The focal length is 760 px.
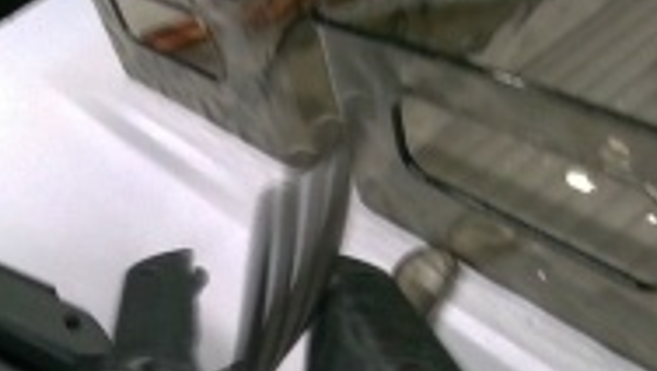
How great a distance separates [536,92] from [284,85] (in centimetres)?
11.5

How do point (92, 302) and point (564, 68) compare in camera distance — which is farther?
point (564, 68)

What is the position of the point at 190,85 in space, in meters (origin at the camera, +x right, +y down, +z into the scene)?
(-0.061, -0.043, 0.332)

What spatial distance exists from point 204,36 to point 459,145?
0.336ft

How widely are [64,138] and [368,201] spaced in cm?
17.4

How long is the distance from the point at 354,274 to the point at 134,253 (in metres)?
0.202

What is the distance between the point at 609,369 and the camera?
0.697 ft

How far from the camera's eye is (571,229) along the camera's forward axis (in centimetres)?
25.1

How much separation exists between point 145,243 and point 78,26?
222mm

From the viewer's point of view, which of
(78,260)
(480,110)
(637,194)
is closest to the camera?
(637,194)

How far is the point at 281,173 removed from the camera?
0.301 m

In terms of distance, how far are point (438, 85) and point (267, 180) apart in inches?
4.48

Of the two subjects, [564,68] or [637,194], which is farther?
[564,68]

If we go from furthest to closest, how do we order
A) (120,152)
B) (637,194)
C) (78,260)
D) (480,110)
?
(120,152), (78,260), (480,110), (637,194)

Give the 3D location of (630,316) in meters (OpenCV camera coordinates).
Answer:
(0.072, 0.033, 0.202)

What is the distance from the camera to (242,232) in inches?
11.19

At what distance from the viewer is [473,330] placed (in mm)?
229

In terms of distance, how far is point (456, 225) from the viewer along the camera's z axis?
0.778 feet

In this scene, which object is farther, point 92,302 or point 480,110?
point 92,302

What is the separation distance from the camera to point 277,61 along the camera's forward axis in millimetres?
270

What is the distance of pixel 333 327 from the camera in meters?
0.092

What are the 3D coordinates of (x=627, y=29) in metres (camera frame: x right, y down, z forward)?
(0.110, -0.058, 0.323)

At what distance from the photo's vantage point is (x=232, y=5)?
259 mm
